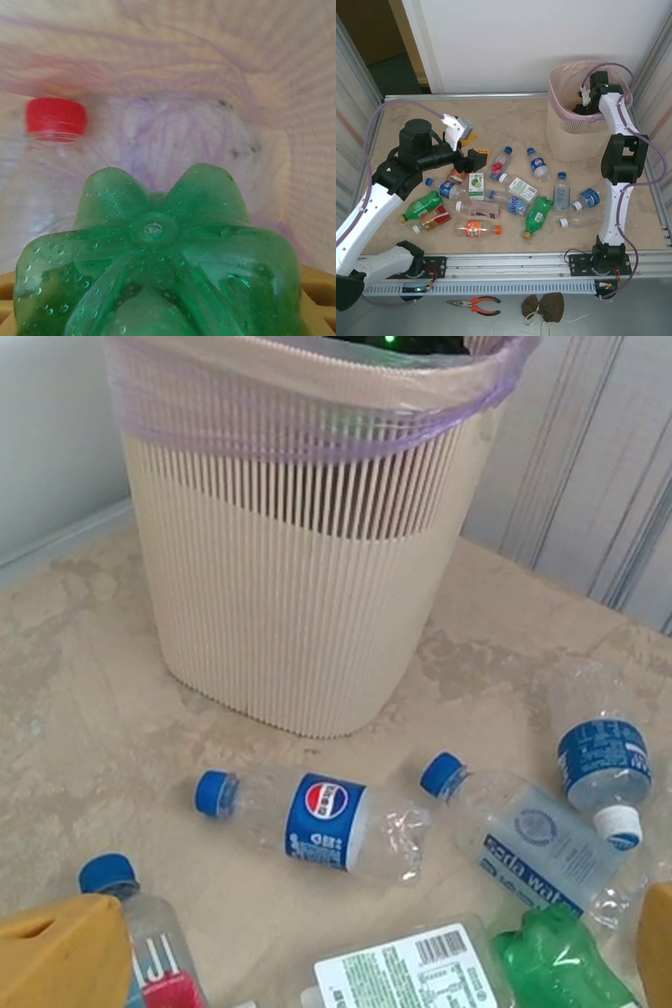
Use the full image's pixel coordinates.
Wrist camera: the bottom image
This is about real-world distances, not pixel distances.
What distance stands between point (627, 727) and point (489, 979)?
22.6 centimetres

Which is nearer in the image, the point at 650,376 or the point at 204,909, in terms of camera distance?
the point at 204,909

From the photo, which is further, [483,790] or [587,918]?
[483,790]

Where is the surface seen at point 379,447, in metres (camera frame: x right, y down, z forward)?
(0.023, -0.115, 0.347)

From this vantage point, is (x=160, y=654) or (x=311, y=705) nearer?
(x=311, y=705)

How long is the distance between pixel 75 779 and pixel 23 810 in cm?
3.9

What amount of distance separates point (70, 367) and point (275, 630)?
0.421 m

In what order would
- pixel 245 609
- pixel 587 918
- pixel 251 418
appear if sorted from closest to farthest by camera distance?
1. pixel 251 418
2. pixel 587 918
3. pixel 245 609

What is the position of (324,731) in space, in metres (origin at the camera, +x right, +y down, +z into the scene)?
(-0.009, 0.046, 0.532)

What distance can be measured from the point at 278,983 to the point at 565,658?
15.90 inches

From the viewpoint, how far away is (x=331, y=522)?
15.30 inches

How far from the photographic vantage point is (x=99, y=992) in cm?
8.6

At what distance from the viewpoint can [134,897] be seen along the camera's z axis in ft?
1.281

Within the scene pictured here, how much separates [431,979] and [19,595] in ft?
1.571

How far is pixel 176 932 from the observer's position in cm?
37.1

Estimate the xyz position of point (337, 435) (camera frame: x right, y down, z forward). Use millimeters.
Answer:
(1, -121, 346)

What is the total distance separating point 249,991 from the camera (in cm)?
40.0

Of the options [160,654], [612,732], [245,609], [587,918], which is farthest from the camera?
[160,654]

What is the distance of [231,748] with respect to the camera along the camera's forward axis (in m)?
0.526

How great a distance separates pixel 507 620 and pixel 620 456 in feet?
0.704

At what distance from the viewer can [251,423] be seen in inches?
14.10

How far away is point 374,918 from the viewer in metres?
0.441

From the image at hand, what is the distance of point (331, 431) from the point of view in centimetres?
34.4
